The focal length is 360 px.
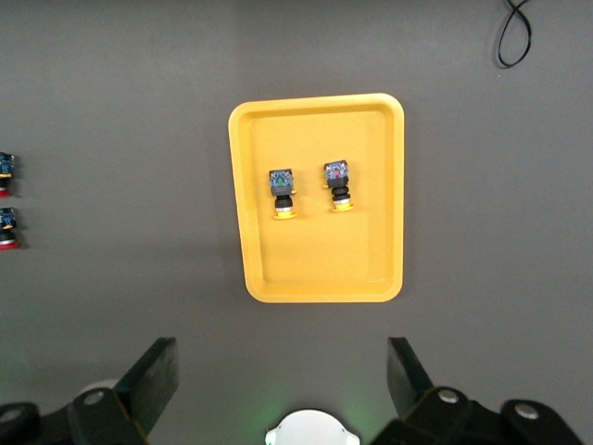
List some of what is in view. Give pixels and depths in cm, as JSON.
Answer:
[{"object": "yellow tray", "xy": [320, 269], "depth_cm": 62.7}]

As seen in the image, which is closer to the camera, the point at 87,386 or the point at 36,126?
the point at 36,126

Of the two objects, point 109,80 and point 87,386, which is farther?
point 87,386

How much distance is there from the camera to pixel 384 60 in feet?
1.734

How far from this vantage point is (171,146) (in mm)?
601

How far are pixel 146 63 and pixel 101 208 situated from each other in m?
0.266

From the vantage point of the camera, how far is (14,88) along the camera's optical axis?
607 mm

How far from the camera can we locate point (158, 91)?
58.0cm

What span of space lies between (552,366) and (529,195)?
0.316m

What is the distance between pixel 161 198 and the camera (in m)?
0.627

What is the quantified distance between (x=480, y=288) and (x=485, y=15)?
1.373ft

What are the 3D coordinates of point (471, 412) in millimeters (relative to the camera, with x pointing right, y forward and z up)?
(48, 99, -52)

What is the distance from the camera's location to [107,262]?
67.4cm

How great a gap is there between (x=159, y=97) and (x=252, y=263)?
1.027 feet

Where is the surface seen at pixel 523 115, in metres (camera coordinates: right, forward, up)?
(0.333, 0.526, 0.161)

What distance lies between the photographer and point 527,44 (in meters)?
0.501

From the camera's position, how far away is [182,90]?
57.5 cm

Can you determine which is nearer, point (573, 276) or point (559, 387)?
point (573, 276)
